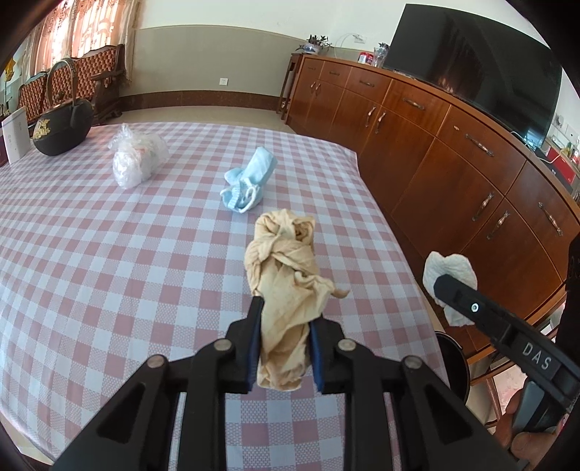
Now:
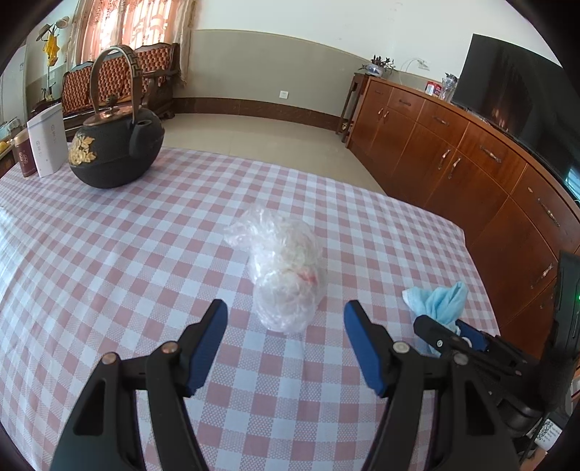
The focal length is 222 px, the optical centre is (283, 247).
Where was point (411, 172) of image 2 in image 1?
[343, 135]
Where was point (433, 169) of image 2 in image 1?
[361, 128]
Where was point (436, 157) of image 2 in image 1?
[363, 117]
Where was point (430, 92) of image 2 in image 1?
[363, 62]
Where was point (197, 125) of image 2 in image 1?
[142, 119]
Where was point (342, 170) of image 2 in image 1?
hidden
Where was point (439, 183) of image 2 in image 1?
[368, 139]
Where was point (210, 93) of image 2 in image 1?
[154, 88]
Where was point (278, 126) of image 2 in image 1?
[218, 112]
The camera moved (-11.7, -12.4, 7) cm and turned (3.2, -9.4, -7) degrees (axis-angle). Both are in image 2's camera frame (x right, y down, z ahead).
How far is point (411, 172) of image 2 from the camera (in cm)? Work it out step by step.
Match in image 1: (343, 135)
Lens distortion: too large to triangulate
Depth by eye ≈ 110.6 cm
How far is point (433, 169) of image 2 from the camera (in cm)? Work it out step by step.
Match in image 1: (361, 128)
Lens distortion: too large to triangulate
Depth by eye ≈ 93.6 cm
